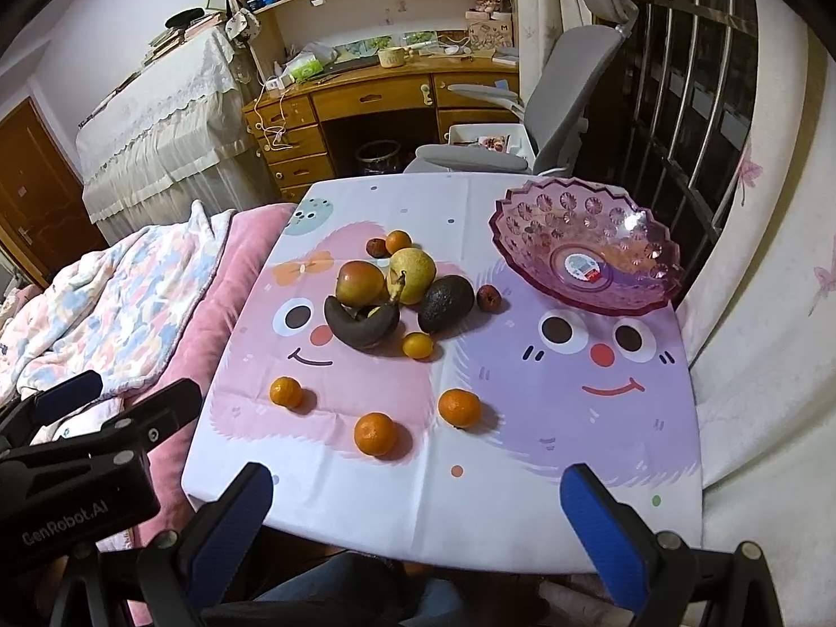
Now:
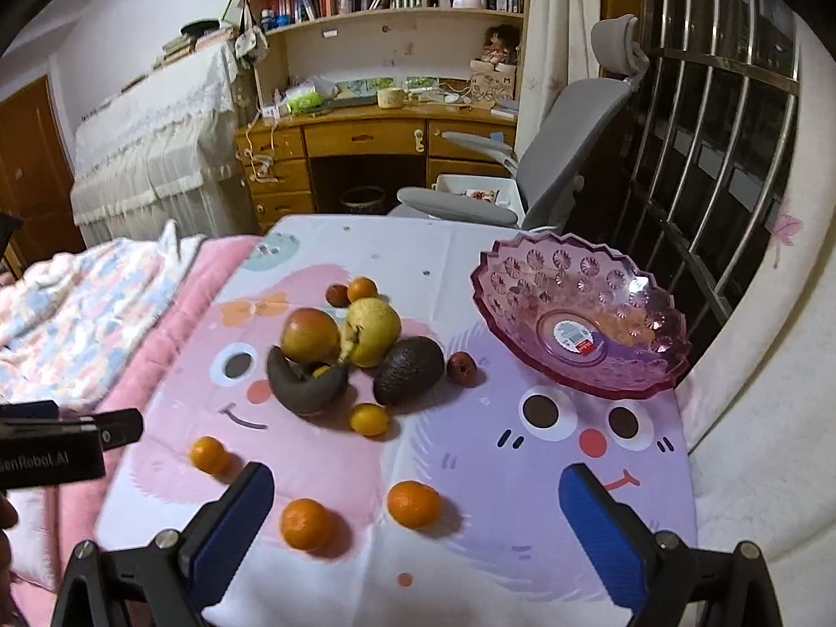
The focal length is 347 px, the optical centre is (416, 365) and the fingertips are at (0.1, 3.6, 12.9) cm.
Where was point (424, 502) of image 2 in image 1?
[467, 404]
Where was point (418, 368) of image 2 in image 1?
[453, 301]
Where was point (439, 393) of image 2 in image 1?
[472, 320]
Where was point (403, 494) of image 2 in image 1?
[450, 398]
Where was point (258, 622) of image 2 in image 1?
[342, 524]
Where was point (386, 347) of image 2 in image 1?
[426, 286]
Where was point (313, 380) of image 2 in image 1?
[367, 319]
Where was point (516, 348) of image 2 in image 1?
[532, 280]
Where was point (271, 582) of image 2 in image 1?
[351, 486]
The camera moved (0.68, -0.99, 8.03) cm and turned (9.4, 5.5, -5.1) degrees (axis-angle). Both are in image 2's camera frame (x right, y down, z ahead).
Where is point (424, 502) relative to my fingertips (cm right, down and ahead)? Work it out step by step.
In image 1: (467, 404)
Lens distortion: too large to triangulate
Depth ~ 25.7 cm
Right of the camera ~ 0.6 cm
Down from the camera ~ 10.8 cm
Offset = (right, down, depth) - fingertips = (0.6, 10.8, 25.7) - (0.1, 3.6, 12.9) = (0.5, 7.2, 12.8) cm
Is that point where the fingertips would close? no
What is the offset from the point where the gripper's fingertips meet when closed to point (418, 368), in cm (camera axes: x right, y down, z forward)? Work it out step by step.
In image 1: (453, 301)
Lens distortion: small
Without the rotation = (453, 301) rotated by (-9.4, -5.5, 5.1) degrees = (422, 361)
Disparity in y = 361 - 368 = -7 px, too small to triangulate
Depth ~ 32.8 cm
Right of the camera = (x - centre x) * depth / focal length = (418 - 416) * 32.8 / 347 = 0.2 cm
Down from the camera = (y - centre y) * depth / focal length = (368 - 365) * 32.8 / 347 = 0.3 cm
Offset = (right, down, depth) - fingertips = (0.2, 0.3, 32.8) - (0.1, 3.6, 12.9) = (0.1, -3.3, 19.9) cm
Is that point where the fingertips would close? no
